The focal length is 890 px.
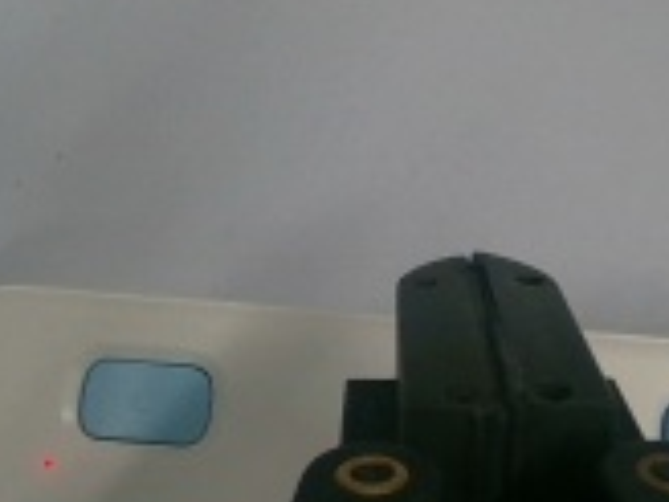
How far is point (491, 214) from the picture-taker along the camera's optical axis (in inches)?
6.57

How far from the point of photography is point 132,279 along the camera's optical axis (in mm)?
161

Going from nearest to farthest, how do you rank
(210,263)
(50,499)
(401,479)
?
(401,479) < (50,499) < (210,263)

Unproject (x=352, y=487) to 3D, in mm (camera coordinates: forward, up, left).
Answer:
(70, -19, -2)

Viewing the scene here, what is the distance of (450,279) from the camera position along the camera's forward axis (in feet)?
0.327

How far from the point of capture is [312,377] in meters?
0.129

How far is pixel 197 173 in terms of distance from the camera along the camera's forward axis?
0.547ft

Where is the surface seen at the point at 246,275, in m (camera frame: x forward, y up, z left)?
(0.162, -0.005, 0.016)

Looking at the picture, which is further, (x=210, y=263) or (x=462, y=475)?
(x=210, y=263)

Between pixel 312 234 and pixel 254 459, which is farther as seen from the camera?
pixel 312 234

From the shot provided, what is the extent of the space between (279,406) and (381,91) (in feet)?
0.236

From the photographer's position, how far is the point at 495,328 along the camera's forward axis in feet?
0.290

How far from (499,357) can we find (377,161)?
8.9 cm

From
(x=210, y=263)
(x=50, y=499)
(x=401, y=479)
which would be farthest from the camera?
(x=210, y=263)

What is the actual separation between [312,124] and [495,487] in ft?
0.345

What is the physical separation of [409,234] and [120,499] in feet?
0.235

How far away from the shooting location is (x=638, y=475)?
0.228ft

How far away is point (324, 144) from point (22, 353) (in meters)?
0.069

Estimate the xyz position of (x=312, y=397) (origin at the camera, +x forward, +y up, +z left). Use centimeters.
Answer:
(12.8, -2.1, 0.3)

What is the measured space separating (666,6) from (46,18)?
0.124 meters

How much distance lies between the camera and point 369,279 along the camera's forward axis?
6.40 inches

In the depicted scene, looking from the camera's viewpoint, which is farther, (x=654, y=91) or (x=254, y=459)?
(x=654, y=91)

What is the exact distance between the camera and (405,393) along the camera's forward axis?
0.261ft
